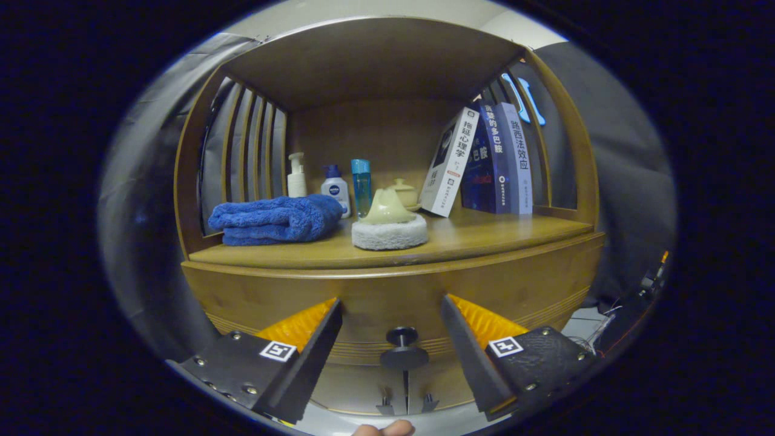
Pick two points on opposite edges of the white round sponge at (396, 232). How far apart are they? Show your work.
Actual span ≈ 6.8 cm
Opposite edges: (351, 238), (427, 229)
Apparent span = √((427 - 351)² + (238 - 229)²) = 77 px
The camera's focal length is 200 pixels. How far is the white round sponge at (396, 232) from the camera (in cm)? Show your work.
Distance = focal length × actual span / apparent span = 200 × 6.8 / 77 = 17.7 cm
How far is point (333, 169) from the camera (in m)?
0.409
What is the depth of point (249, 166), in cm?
29.4
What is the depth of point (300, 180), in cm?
40.7
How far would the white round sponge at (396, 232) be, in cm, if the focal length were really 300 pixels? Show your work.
Distance = focal length × actual span / apparent span = 300 × 6.8 / 77 = 26.5 cm
